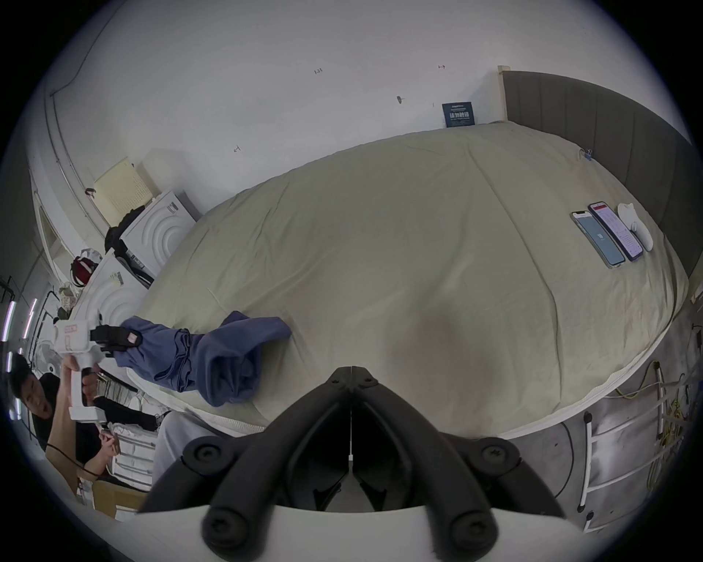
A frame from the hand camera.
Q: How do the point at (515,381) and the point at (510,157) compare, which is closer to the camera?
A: The point at (515,381).
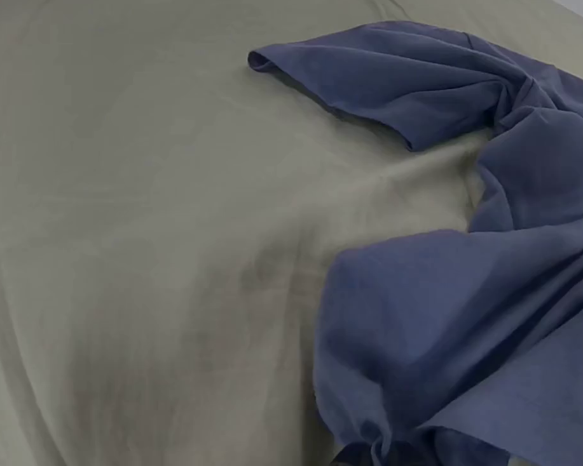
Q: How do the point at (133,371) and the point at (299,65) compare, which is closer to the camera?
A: The point at (133,371).
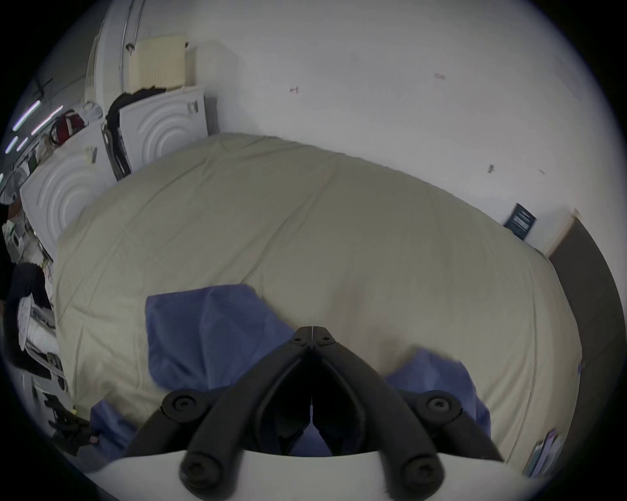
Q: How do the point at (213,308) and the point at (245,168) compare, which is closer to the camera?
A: The point at (213,308).
